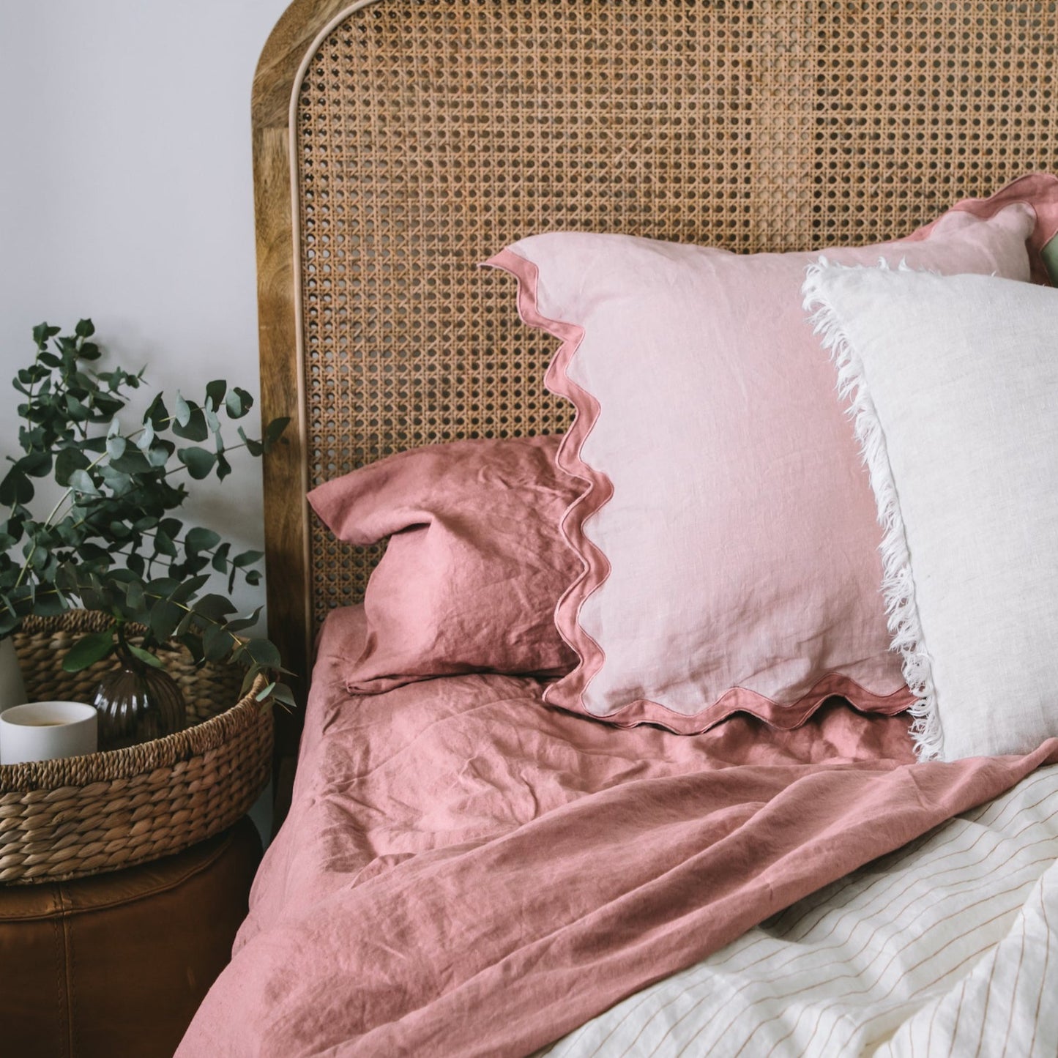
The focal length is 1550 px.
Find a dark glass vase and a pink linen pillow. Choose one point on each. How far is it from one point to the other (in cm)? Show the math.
Dark glass vase: at (137, 703), depth ≈ 187.1 cm
Pink linen pillow: at (459, 560), depth ≈ 175.6 cm
Offset across the image ≈ 43.1 cm
Depth offset = 187.1 − 175.6 = 11.5 cm
Straight-line distance = √(offset across the image² + depth offset²) = √(43.1² + 11.5²) = 44.6 cm
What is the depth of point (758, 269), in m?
1.76
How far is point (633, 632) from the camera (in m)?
1.65
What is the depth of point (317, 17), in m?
2.03
